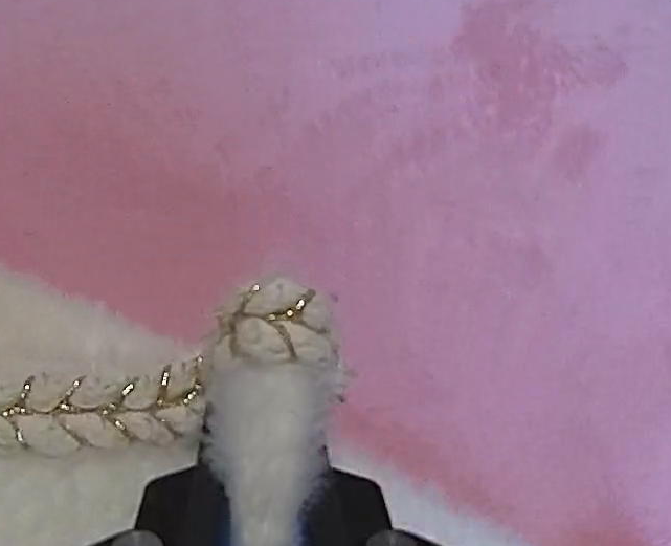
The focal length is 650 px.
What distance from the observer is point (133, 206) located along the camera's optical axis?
17.3 centimetres

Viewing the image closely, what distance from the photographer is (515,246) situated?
0.199 metres

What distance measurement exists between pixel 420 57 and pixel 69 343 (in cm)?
19.2

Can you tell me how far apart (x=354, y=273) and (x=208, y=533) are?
105mm

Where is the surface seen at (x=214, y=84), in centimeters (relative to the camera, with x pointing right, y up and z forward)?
(-4.2, 6.6, 21.5)

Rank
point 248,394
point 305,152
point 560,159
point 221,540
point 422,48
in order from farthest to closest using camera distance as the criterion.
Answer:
1. point 422,48
2. point 560,159
3. point 305,152
4. point 248,394
5. point 221,540

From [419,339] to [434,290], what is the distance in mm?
18

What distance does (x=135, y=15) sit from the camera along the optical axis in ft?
0.771

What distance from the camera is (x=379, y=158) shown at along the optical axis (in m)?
0.209

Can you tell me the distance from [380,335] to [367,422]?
0.026 meters

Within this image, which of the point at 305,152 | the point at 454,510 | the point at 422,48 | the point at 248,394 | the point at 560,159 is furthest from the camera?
the point at 422,48

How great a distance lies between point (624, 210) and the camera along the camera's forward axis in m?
0.224

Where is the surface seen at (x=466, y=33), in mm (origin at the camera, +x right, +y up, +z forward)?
(63, 110, 280)

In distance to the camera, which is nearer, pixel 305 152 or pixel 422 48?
pixel 305 152

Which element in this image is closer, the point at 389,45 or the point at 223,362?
the point at 223,362

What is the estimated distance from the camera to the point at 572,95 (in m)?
0.265

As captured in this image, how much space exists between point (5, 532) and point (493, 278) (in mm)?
145

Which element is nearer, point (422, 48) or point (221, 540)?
point (221, 540)

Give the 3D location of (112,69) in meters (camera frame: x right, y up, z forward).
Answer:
(-0.078, 0.072, 0.209)

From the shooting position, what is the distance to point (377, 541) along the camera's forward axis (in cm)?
7.9

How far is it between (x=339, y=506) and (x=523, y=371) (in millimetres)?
95

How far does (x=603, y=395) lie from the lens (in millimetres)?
170

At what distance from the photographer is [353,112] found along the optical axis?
22.2cm
